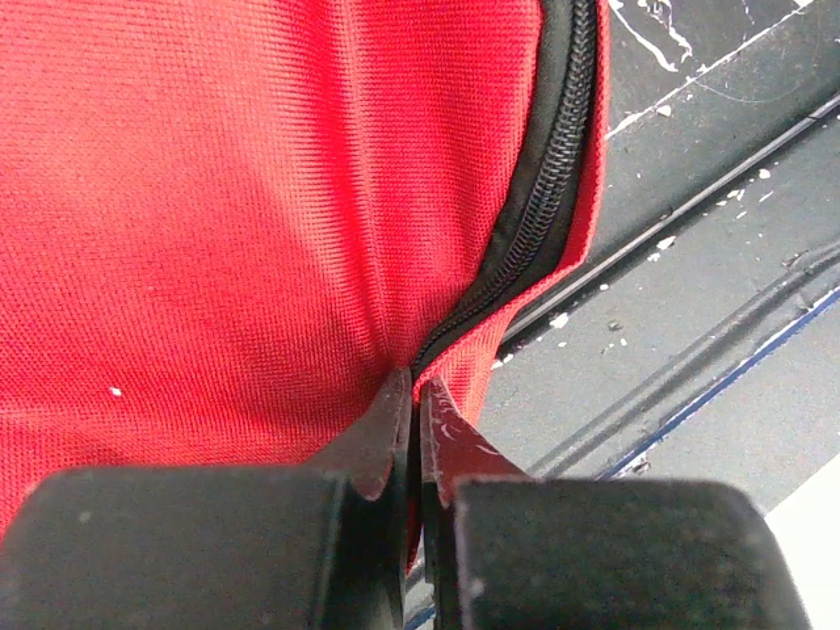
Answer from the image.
Say whether the zipper located at (551,171) is less than 32 millimetres from the pincer tips. Write 1 for yes and 0 for no.
=> 0
